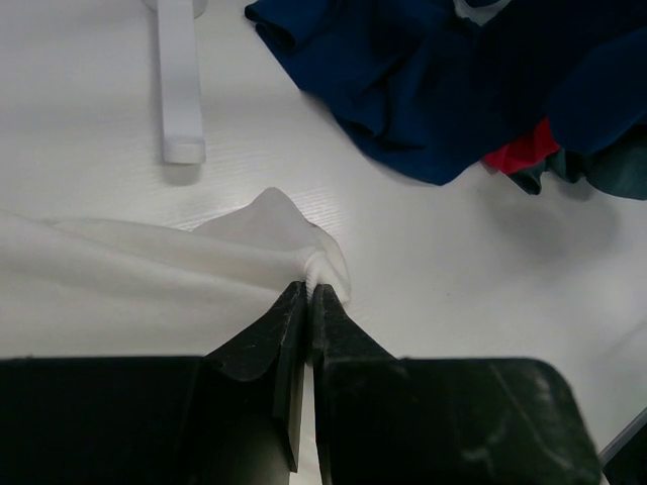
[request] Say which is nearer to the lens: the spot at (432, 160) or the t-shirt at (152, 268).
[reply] the t-shirt at (152, 268)
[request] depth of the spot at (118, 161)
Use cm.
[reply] 29.0 centimeters
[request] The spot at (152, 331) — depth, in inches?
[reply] 9.8 inches
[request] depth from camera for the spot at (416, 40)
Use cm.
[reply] 37.2 centimeters
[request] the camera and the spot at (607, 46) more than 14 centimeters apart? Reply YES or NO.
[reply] YES
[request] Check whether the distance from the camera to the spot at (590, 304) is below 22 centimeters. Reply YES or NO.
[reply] NO
